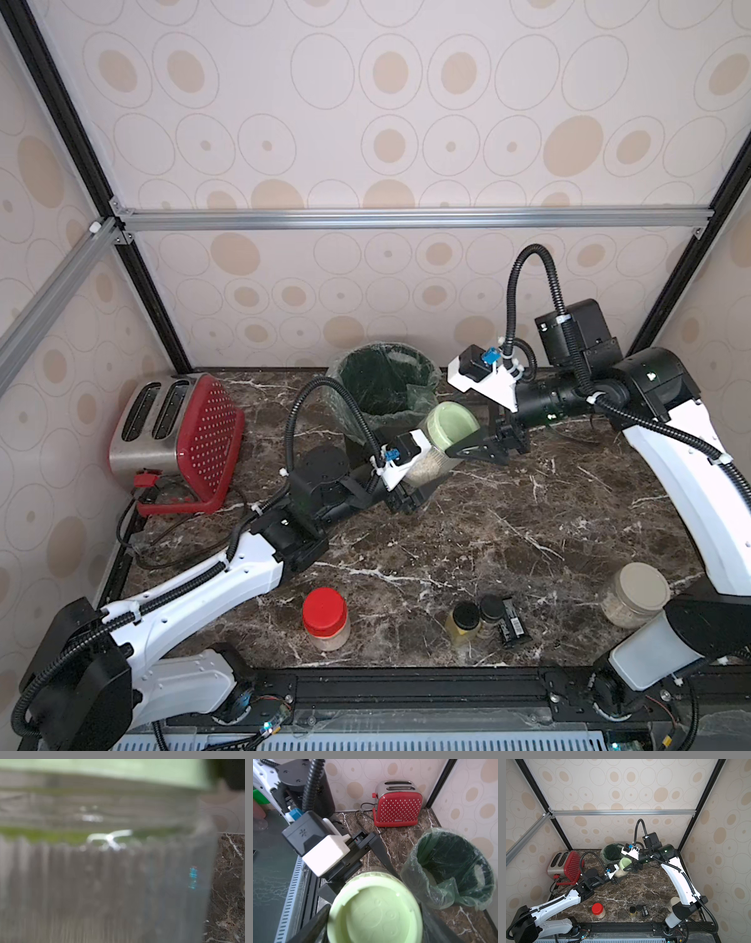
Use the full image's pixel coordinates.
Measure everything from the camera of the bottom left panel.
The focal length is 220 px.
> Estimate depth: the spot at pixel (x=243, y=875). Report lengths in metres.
0.491
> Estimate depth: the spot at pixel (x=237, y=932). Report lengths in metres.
0.452
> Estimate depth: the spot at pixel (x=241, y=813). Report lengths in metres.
0.684
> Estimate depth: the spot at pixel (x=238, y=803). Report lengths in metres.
0.673
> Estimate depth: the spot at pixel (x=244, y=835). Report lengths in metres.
0.639
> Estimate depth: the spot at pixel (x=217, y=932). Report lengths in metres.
0.453
